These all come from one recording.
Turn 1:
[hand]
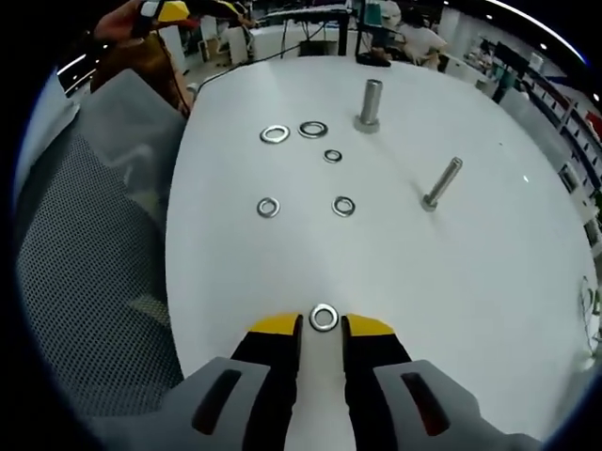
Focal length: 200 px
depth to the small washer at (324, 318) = 12cm
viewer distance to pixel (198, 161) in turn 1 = 19cm
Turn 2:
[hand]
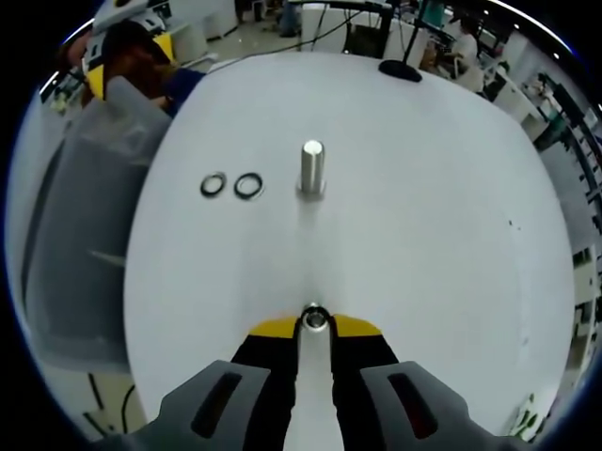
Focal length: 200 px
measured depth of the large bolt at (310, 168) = 16cm
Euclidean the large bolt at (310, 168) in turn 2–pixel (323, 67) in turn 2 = 33cm
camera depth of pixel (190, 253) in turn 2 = 19cm
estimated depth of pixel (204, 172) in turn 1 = 18cm
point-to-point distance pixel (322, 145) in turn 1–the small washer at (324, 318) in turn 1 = 16cm
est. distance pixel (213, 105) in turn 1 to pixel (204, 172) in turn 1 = 17cm
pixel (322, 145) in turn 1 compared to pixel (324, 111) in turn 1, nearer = pixel (322, 145) in turn 1
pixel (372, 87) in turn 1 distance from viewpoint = 16cm
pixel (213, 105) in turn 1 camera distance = 25cm
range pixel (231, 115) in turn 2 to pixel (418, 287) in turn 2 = 34cm
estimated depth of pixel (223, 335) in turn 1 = 11cm
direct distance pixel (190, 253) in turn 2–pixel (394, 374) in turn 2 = 21cm
